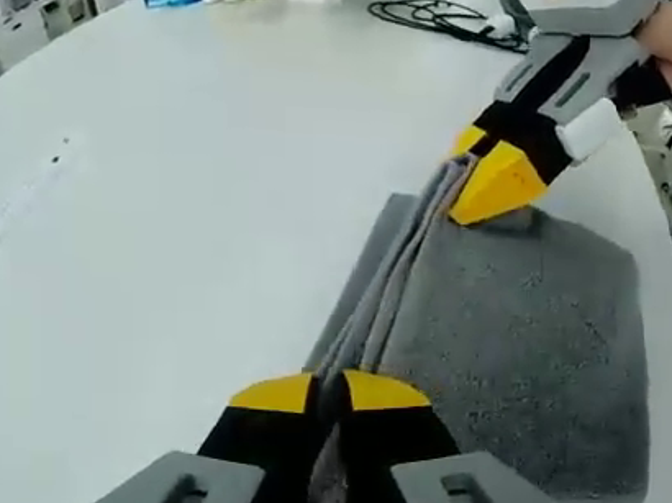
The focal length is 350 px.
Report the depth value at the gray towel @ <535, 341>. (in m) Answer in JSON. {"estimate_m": 0.14}
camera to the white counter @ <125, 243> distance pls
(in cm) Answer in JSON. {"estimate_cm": 20}
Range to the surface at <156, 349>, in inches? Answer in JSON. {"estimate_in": 6}
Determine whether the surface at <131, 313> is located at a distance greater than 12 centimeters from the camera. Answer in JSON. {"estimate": true}
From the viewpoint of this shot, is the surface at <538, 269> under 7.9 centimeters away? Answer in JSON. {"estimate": false}
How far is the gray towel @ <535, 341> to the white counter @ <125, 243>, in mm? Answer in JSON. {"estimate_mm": 244}
